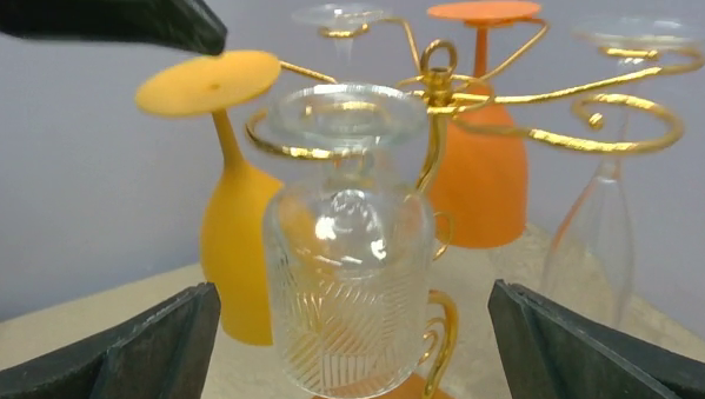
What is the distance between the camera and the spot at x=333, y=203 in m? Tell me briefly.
0.183 metres.
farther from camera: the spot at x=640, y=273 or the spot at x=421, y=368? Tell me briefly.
Farther: the spot at x=640, y=273
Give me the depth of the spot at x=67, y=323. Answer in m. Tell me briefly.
I'd estimate 0.593 metres.
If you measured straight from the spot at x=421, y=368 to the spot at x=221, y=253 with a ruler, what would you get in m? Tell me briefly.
It's about 0.281 metres.
